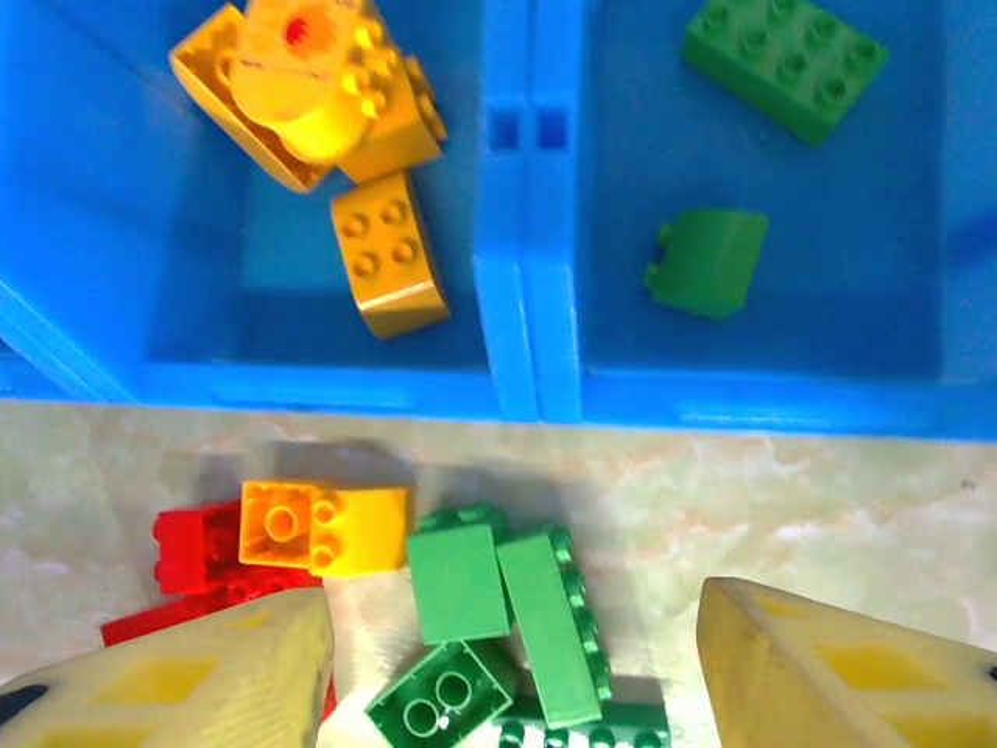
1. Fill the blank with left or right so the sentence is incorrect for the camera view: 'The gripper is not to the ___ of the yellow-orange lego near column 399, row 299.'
Right.
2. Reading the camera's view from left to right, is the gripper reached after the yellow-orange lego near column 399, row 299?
Yes.
